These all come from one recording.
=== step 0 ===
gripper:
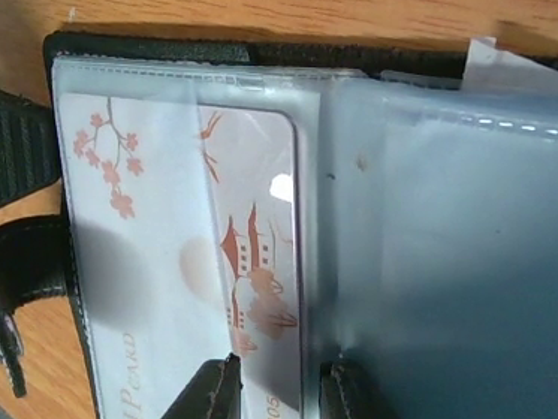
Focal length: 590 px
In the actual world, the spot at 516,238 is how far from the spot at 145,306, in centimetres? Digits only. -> 7.5
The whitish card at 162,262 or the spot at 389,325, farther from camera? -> whitish card at 162,262
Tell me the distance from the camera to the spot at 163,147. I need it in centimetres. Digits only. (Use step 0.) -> 10.0
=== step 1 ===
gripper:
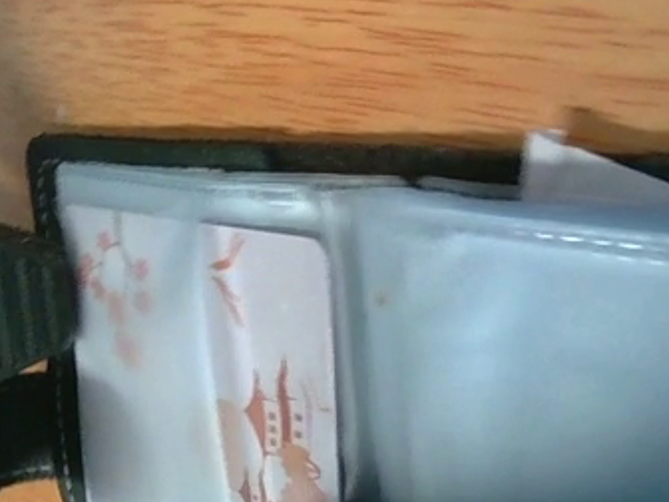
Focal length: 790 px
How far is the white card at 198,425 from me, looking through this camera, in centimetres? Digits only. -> 10.5
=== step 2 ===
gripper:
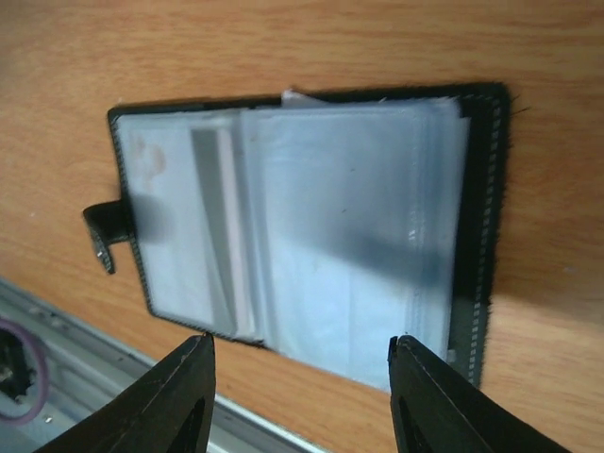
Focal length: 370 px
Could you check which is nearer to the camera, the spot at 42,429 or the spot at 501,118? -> spot at 501,118
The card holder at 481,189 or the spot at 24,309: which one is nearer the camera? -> card holder at 481,189
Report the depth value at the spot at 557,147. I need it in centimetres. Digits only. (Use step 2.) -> 9.4
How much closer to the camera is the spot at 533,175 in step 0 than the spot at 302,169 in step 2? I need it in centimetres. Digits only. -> 5.6
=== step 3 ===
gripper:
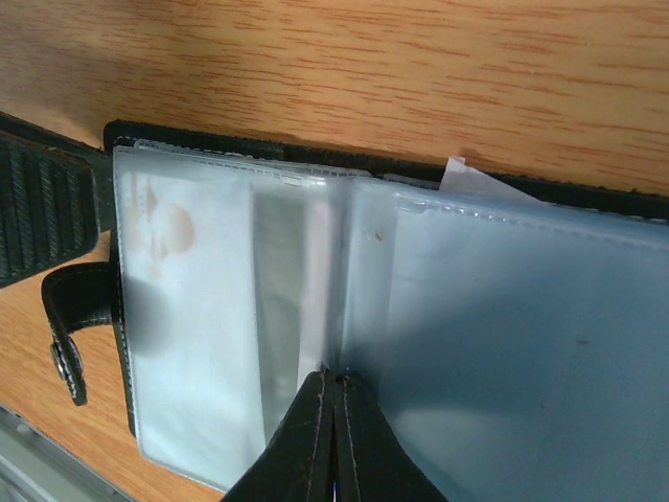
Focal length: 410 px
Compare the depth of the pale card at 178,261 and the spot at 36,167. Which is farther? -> pale card at 178,261
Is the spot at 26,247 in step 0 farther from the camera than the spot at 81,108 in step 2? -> no
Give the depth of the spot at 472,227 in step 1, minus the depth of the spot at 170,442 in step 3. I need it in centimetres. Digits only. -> -5.0
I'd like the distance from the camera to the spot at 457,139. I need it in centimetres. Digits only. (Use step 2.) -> 9.6
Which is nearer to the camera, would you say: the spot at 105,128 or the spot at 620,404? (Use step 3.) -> spot at 620,404
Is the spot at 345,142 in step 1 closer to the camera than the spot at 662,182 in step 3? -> no
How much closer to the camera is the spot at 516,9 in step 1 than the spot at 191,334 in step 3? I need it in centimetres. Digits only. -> 3.2
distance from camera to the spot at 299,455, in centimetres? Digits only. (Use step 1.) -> 9.3
